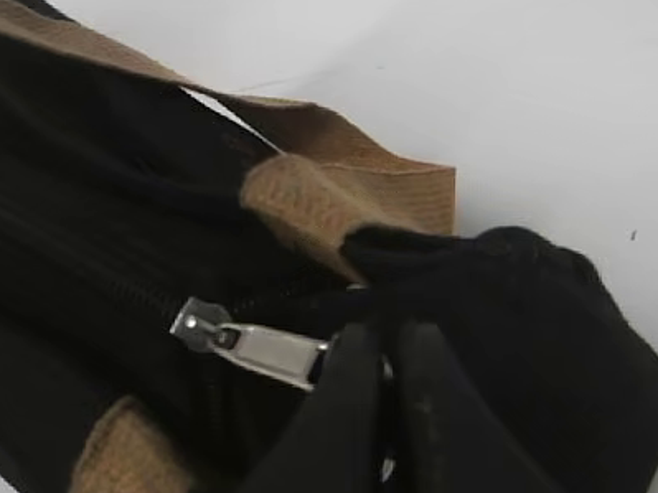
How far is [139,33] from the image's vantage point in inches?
16.82

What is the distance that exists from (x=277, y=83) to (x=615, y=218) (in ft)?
0.56

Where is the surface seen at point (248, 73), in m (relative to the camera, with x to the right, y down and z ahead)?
(-0.039, -0.084, 0.394)

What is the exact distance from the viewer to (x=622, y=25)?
33.6 cm

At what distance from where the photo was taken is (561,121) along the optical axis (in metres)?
0.33

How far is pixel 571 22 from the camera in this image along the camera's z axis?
0.34 meters

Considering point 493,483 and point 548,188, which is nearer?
point 493,483

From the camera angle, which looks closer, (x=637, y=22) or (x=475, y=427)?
(x=475, y=427)

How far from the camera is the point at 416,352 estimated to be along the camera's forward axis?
108 mm

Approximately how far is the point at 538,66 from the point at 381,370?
0.27 metres

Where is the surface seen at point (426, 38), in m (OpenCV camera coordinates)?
(0.045, -0.095, 0.367)

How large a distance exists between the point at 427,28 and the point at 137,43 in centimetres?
15.4

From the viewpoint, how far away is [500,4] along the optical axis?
36.0cm

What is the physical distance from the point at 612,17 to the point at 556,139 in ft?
0.20

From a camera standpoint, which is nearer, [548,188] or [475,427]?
[475,427]

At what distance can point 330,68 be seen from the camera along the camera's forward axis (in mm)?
379

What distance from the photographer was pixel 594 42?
338 millimetres

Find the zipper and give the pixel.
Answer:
(253, 343)
